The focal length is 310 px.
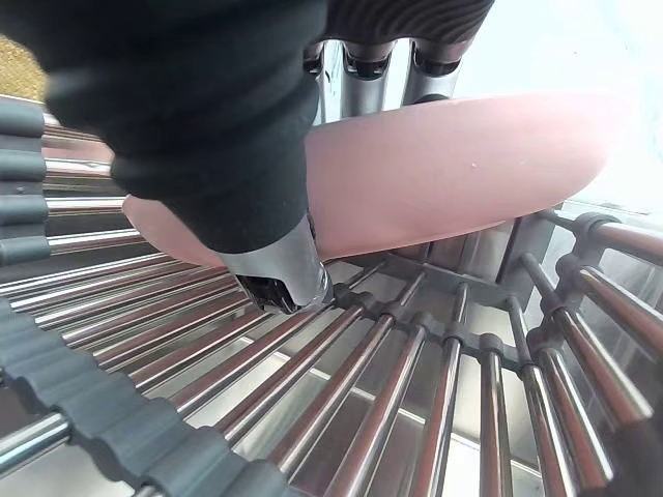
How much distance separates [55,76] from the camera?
0.041 meters

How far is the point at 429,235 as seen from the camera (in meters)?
0.100

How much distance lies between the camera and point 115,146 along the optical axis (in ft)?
0.153

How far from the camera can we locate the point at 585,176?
0.097 metres

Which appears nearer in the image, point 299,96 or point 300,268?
point 299,96

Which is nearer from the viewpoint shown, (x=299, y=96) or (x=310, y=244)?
(x=299, y=96)

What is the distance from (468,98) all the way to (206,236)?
80 mm

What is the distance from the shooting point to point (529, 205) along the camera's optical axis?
0.325 ft

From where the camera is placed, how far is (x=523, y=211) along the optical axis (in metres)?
0.101

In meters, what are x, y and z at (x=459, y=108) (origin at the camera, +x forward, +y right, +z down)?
(0.087, 0.038, -0.043)

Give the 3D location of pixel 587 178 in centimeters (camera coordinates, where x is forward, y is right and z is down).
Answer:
(9.8, 8.3, -2.6)

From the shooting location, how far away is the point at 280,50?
1.75 inches

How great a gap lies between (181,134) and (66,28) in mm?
16

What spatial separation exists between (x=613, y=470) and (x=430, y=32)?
0.335 feet

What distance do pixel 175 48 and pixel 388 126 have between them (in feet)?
0.203

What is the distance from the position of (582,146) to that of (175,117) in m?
0.109

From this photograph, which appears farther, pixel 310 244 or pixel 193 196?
pixel 310 244

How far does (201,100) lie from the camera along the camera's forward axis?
4.3 centimetres

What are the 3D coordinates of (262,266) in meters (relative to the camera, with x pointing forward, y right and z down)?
(0.074, -0.014, 0.001)

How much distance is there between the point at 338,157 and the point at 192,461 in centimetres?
8.1

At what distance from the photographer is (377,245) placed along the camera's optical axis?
0.103m
